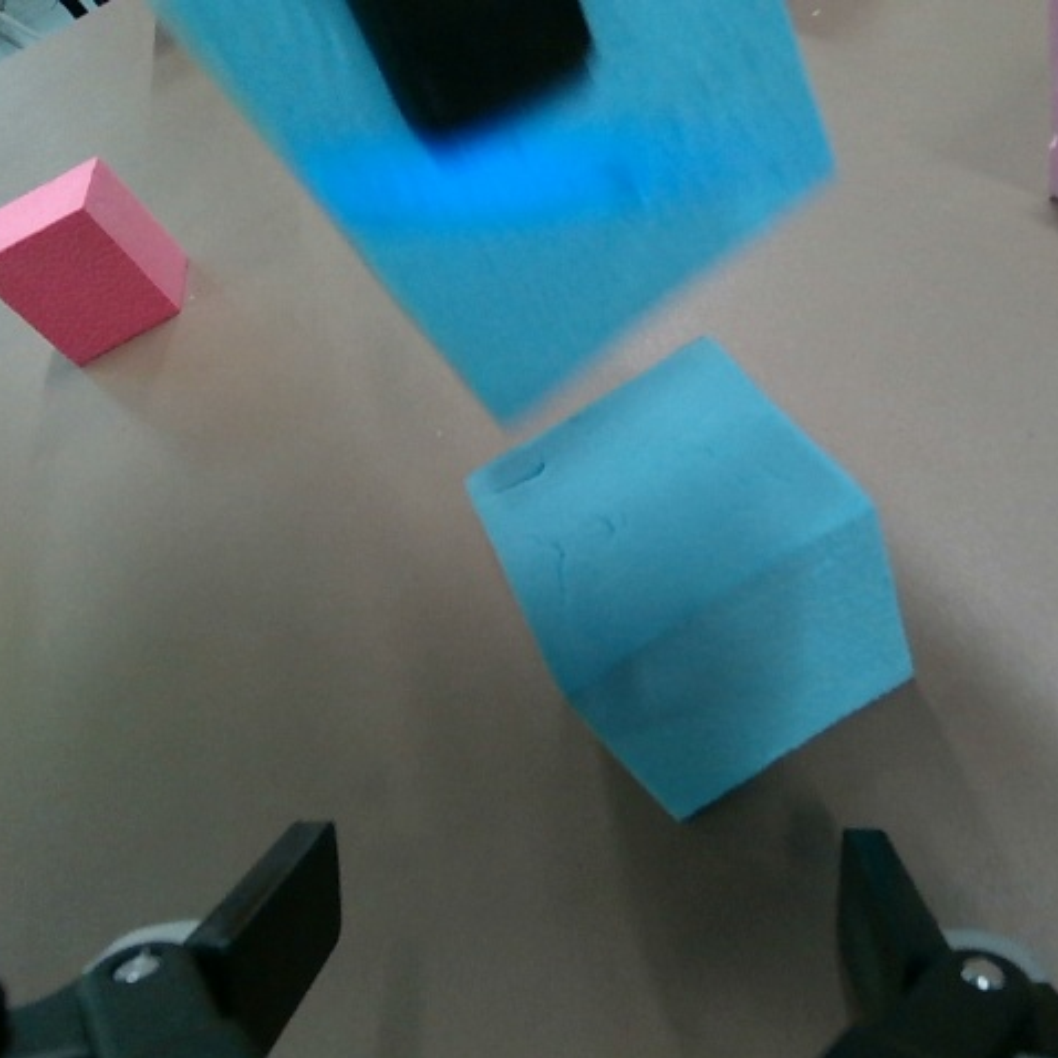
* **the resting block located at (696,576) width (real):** 2.3 inches
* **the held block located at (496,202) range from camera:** 4.5 inches
